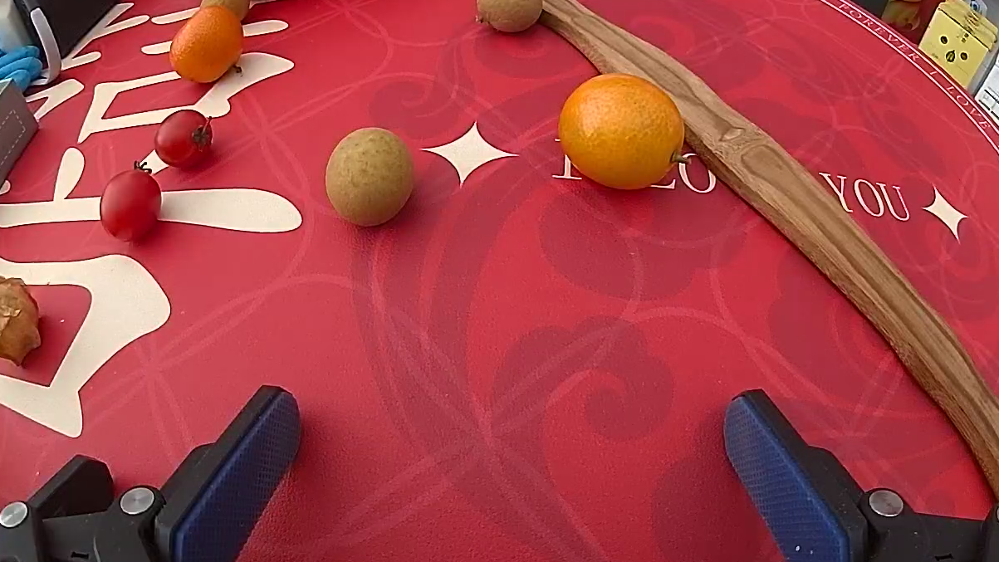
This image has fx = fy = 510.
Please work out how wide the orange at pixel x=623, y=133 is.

about 35 millimetres

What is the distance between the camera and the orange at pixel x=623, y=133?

about 134 millimetres

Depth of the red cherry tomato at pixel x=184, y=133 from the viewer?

about 151 millimetres

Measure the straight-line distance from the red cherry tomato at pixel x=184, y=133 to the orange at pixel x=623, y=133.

about 146 millimetres

